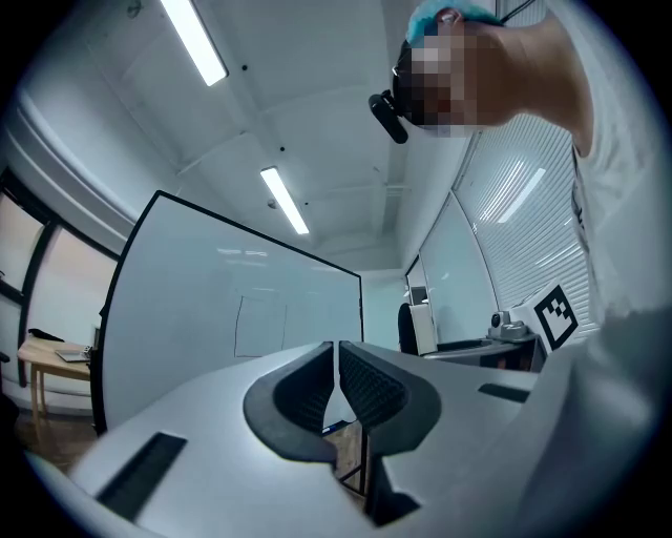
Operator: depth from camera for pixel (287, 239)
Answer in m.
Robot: 3.39 m
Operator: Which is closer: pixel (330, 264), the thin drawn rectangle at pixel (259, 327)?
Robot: The thin drawn rectangle at pixel (259, 327)
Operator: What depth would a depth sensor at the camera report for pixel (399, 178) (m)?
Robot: 2.18 m
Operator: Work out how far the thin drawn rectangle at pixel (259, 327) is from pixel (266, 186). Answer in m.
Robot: 2.25 m
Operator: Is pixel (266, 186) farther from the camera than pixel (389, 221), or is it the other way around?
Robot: Pixel (389, 221)
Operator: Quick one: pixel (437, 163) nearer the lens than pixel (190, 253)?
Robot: No
